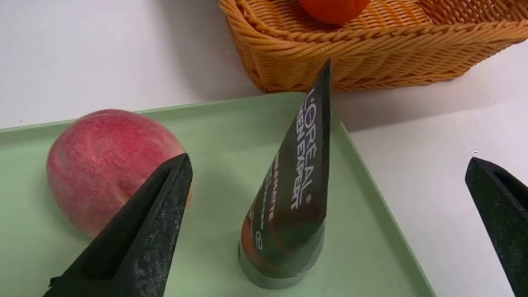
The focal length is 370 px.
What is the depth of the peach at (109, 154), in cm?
18.4
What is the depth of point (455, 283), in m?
0.261
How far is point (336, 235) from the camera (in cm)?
26.1
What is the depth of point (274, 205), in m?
0.164
